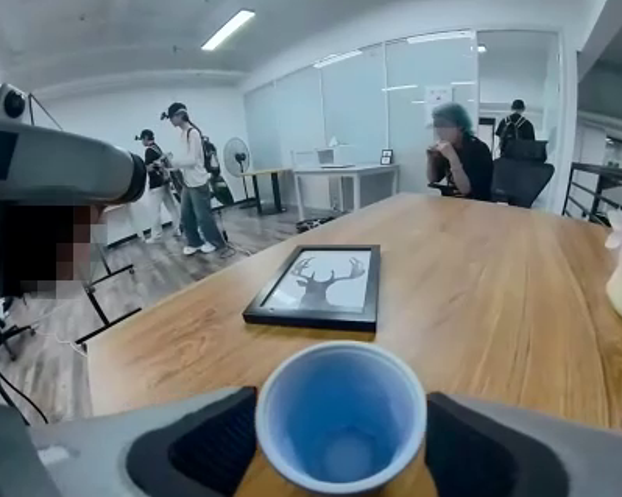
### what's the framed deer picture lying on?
the wooden table

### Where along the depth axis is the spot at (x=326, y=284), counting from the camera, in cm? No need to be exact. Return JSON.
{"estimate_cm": 31}

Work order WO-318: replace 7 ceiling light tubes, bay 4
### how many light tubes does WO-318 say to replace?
WO-318 calls for replacing 7 ceiling light tubes.

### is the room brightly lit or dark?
brightly lit

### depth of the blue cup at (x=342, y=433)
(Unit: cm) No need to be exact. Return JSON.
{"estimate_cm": 10}

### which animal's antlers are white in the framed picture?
they're dark grey, on a deer

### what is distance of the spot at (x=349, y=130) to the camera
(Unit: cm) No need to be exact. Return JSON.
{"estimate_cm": 332}

